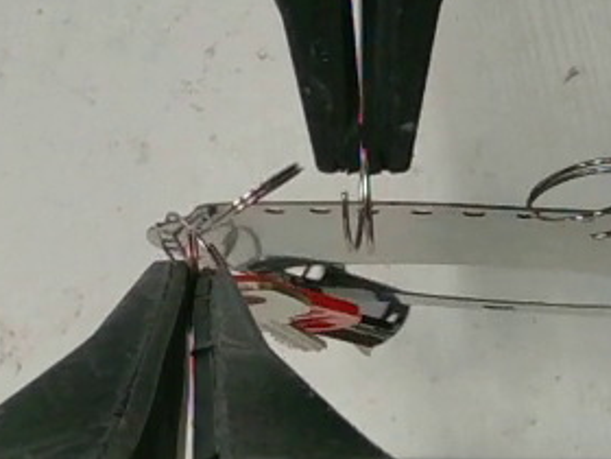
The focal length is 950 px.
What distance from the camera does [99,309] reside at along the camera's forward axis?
0.46 metres

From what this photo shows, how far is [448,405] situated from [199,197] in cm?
15.9

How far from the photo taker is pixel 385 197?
1.280 feet

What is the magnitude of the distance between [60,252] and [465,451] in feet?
0.81

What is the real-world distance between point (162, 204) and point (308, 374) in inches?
4.79

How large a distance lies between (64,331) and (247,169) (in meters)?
0.13

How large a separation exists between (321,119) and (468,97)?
22.4cm

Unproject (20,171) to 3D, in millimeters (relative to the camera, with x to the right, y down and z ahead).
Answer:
(-163, -33, 528)

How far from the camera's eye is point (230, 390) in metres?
0.09

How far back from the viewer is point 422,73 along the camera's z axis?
16.0cm

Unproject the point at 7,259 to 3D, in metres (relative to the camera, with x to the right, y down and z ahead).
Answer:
(-0.165, 0.016, 0.513)

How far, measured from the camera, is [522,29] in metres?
0.38

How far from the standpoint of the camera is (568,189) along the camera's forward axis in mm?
348

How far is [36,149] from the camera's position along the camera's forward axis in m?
0.53

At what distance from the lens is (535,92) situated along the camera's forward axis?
1.198 ft

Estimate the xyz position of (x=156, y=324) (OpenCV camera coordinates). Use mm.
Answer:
(-18, 11, 115)

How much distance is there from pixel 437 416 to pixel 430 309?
40 millimetres

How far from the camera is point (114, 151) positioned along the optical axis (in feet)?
1.60
